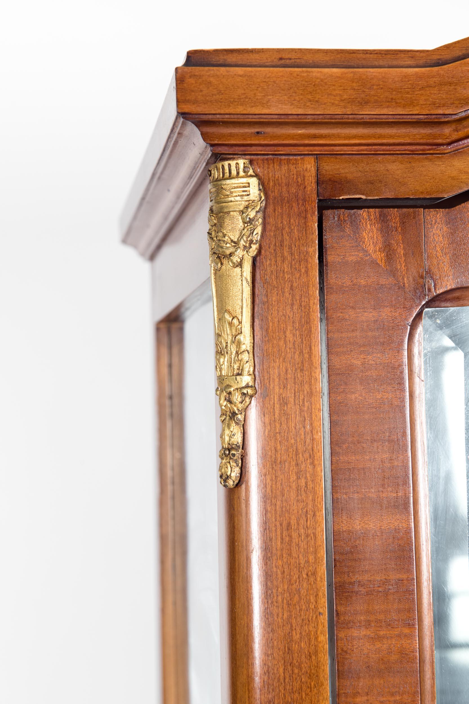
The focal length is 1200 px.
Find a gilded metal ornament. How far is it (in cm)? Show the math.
Location: (233, 297)
Endpoints: (231, 486), (236, 159)
Size in pixels = √((236 − 231)² + (486 − 159)²) = 327 px
Actual size ≈ 20.0 cm
Distance from the camera = focal length × actual size ÷ size in pixels = 1200 × 20.0 ÷ 327 = 73.4 cm
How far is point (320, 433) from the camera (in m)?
0.741
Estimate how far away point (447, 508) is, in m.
0.773
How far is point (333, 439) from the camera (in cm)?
75.9
